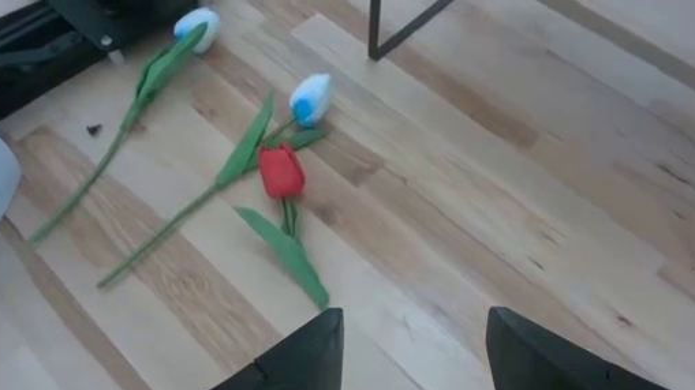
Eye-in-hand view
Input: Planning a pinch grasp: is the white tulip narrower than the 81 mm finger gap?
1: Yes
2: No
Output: 1
